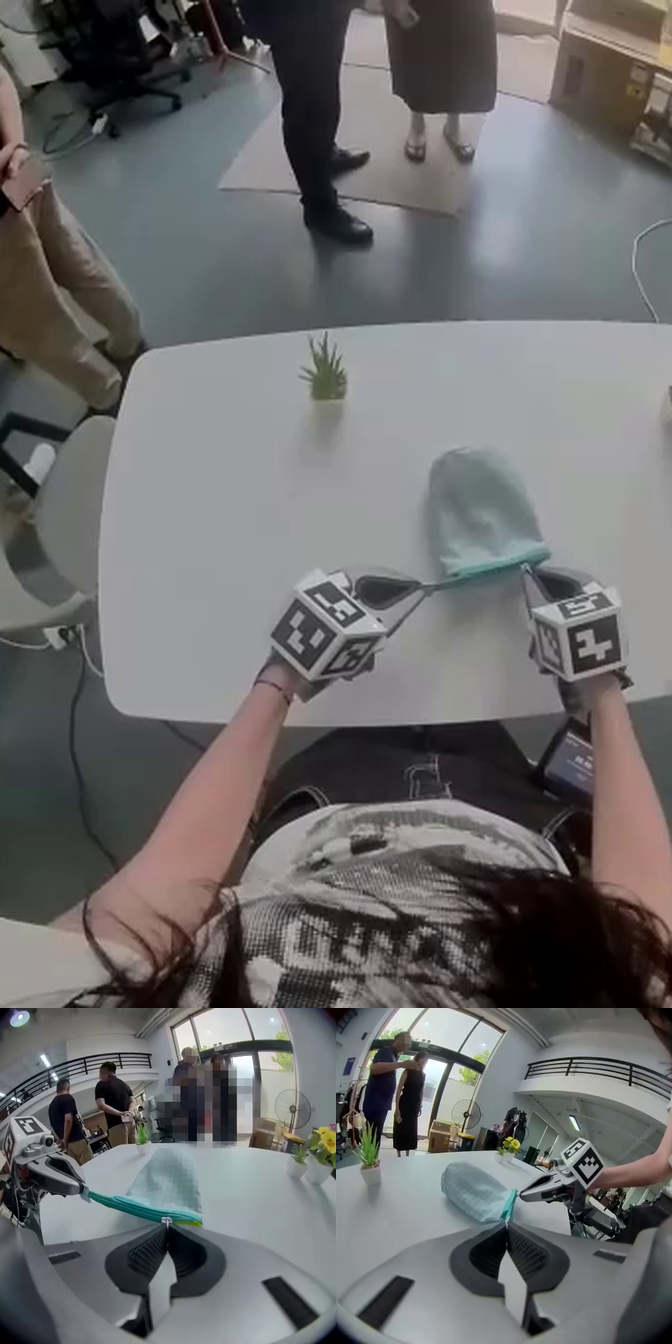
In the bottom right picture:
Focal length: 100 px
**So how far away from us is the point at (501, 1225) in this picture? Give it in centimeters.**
10.1 cm

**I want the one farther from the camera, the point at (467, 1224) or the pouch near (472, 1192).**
the pouch near (472, 1192)

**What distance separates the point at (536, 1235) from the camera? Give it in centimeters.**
7.1 cm

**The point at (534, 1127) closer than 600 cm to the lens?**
yes

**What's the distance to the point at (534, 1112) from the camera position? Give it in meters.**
3.504 m

